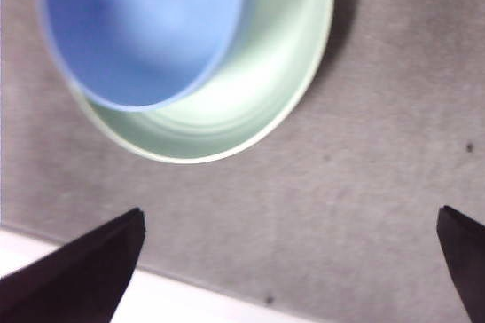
Give the sideways, vertical and forward/back distances from the fingertips to the bowl located at (142, 5). Answer: 4.1 in left, then 1.9 in up, then 7.3 in forward
